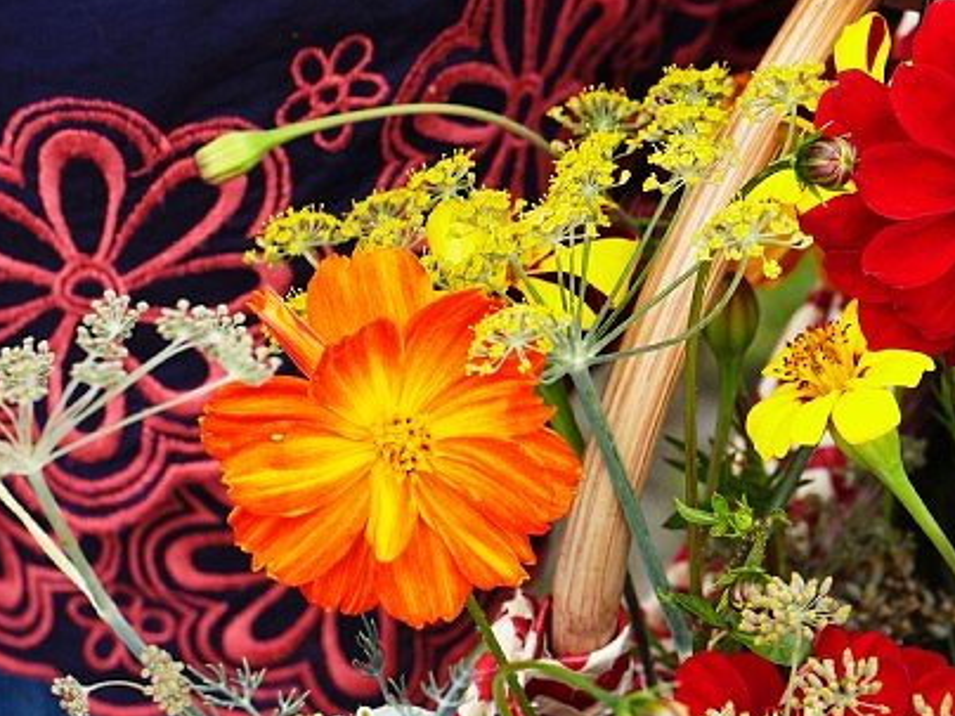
How far is the orange cosmos flower near (386, 447) from where the picture was taken?
A) 66.3 centimeters
B) 183.4 centimeters
C) 93.1 centimeters
D) 130.7 centimeters
A)
How far is the spot at pixel (405, 334) from where the picture was taken?
A) 66.7 centimeters
B) 136.1 centimeters
A)
How far is the spot at pixel (308, 60) from where the picture was taken?
A) 82.7 centimeters
B) 37.9 centimeters
C) 180.4 centimeters
A)
How far is the spot at pixel (317, 41) from where the picture was taken?
A) 23.2 centimeters
B) 82.7 centimeters
C) 43.8 centimeters
D) 12.3 centimeters
B)
How far is the spot at pixel (261, 10) from where the picture was taken?
A) 81.2 centimeters
B) 161.8 centimeters
A)
Based on this photo, what's the distance between the orange cosmos flower near (386, 447) and the spot at pixel (405, 334)?
2.0 centimeters
Determine the distance from the spot at pixel (317, 41) to the spot at pixel (308, 60).
0.4 centimeters
